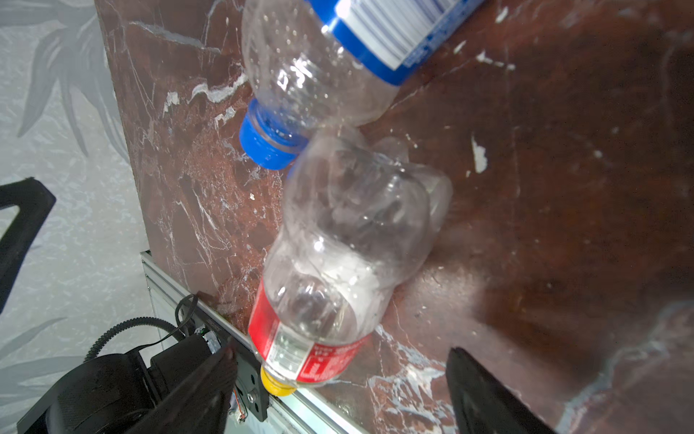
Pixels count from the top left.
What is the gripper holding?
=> Nothing appears to be held
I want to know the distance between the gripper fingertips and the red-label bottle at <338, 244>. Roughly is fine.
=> 46 mm.
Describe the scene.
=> Two clear plastic bottles lie on a dark reddish-brown, marble-patterned surface. One has a blue cap and a blue and white label, and the other has a yellow cap and a red label. Black parts and a cable show along the left and bottom of the view, beside a pale area with a grey leaf pattern.
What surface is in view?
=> Reddish-brown marble-patterned surface
